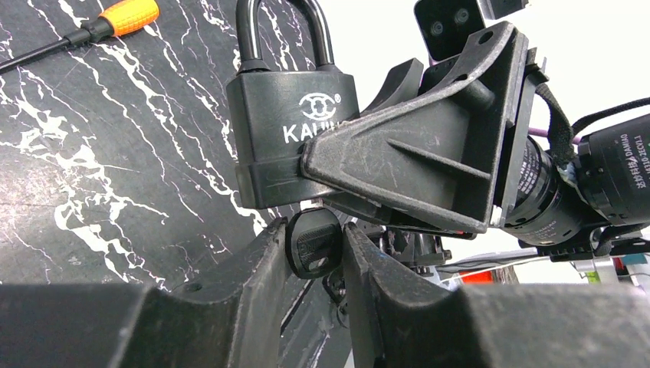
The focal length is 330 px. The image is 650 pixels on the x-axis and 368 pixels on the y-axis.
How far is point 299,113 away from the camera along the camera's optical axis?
0.118 meters

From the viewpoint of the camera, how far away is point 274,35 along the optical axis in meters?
0.545

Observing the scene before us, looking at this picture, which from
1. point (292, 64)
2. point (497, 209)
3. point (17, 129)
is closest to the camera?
point (497, 209)

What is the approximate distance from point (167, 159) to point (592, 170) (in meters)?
0.348

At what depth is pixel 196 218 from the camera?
0.351 meters

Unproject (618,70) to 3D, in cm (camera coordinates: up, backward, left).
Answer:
(17.9, -50.5, -46.1)

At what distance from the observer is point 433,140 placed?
0.466 ft

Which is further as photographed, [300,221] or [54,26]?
[54,26]

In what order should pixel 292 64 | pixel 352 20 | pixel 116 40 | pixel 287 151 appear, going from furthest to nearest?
pixel 352 20
pixel 292 64
pixel 116 40
pixel 287 151

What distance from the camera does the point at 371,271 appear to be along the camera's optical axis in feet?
0.283

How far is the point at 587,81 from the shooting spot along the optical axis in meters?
0.528

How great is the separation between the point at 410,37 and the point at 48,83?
547 millimetres

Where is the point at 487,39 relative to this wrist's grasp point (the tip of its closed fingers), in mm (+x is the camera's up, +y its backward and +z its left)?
(89, -10, -84)

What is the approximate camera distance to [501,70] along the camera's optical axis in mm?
150

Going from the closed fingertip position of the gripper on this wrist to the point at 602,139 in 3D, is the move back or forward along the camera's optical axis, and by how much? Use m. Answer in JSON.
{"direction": "forward", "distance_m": 0.030}

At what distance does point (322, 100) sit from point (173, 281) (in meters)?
0.266

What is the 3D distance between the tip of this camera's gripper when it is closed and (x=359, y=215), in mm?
36

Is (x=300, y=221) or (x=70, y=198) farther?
(x=70, y=198)

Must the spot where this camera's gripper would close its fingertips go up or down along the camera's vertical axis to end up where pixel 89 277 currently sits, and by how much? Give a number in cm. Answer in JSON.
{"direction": "down", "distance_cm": 5.5}

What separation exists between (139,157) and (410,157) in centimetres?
28.2

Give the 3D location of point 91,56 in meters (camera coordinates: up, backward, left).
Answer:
(0.124, -0.310, 0.215)

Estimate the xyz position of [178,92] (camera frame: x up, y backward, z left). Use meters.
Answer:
(0.108, -0.375, 0.159)

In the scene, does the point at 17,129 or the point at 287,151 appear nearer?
the point at 287,151

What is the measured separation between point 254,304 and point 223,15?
492mm

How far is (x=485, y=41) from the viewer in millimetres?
160

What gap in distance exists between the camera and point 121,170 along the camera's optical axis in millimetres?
304

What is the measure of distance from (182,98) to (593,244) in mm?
401
